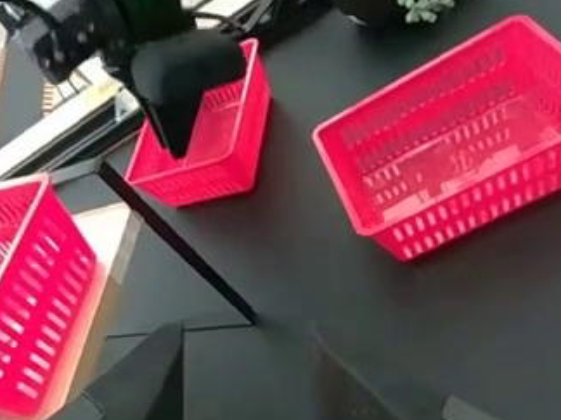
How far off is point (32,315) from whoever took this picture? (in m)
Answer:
0.241 metres
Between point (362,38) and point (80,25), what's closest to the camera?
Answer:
point (80,25)
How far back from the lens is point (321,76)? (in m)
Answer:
0.544 metres
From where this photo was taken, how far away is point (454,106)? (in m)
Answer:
0.422 metres
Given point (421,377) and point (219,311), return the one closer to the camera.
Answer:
point (421,377)
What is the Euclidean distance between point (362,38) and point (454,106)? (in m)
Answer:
0.163 metres
